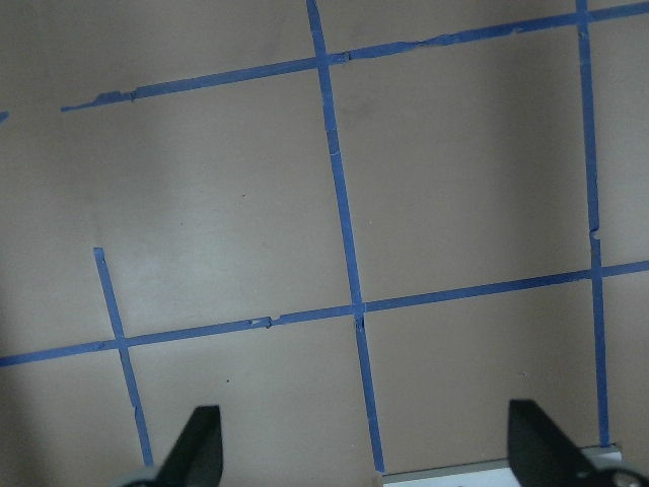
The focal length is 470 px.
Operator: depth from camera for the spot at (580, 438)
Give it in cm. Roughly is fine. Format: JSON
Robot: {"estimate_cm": 50}
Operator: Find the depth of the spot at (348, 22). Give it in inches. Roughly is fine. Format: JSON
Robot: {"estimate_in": 17}
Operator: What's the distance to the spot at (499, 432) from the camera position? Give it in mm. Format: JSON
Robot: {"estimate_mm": 498}
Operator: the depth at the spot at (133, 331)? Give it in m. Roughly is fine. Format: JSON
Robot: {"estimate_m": 0.48}
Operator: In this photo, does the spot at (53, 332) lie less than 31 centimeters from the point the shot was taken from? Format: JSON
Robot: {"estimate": false}
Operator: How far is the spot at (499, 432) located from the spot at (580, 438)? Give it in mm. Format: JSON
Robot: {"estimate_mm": 87}
